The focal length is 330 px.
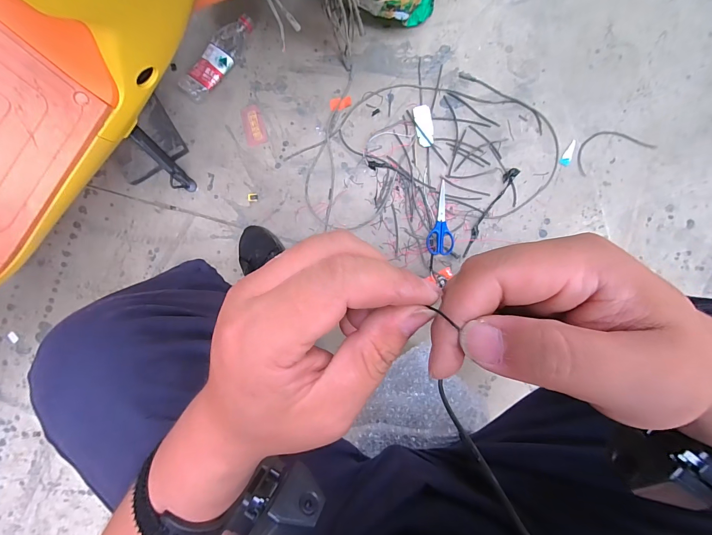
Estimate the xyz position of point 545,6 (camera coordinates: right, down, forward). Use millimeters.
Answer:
(423, -581, 728)

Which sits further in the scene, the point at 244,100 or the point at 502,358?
the point at 244,100

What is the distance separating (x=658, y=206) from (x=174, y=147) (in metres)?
1.084

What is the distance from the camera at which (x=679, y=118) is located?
28.40 inches

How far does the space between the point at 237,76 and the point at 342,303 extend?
33.11 inches

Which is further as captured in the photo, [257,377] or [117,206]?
[117,206]

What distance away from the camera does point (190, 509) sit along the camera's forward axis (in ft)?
0.542

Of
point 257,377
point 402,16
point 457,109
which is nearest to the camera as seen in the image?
point 257,377

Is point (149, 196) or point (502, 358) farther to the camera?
point (149, 196)

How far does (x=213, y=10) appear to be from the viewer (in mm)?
743

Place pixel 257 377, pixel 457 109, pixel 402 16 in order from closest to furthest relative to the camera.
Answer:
pixel 257 377 → pixel 402 16 → pixel 457 109

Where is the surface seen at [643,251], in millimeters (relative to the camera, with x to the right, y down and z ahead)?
(635, -35, 721)

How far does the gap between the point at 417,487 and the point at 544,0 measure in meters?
0.976

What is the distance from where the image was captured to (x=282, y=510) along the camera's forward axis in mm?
185

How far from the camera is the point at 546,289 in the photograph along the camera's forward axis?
11.9cm

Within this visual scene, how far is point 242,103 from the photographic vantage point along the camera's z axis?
764mm

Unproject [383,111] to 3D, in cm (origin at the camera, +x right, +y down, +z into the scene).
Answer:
(6.3, -35.6, 74.7)

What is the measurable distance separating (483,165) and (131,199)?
82.1 cm

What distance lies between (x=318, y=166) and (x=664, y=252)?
0.791 meters

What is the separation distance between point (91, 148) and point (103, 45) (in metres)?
0.176

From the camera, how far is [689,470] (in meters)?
0.182

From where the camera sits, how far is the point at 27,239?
1.893 feet

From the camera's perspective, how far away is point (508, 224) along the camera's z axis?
0.733 metres
